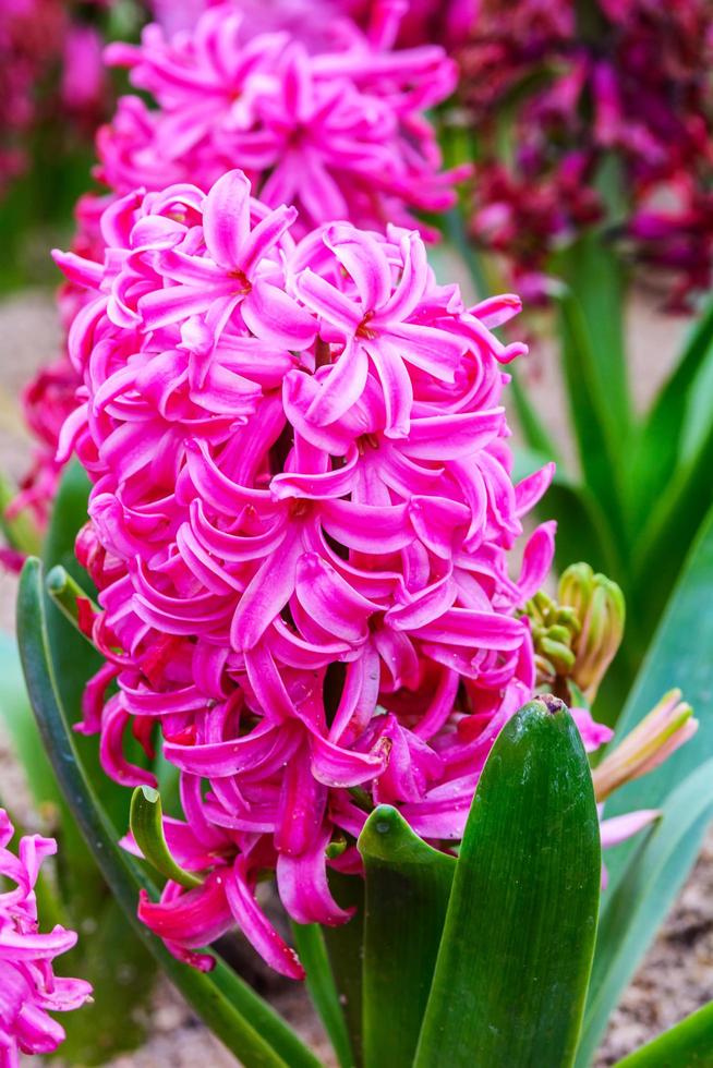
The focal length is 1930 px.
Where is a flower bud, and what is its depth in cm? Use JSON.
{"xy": [594, 623], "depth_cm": 33.9}
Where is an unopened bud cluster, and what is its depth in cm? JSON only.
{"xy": [577, 631], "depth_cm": 34.0}
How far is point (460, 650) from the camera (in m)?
0.293
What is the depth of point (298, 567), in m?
0.281
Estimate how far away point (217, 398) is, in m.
0.280
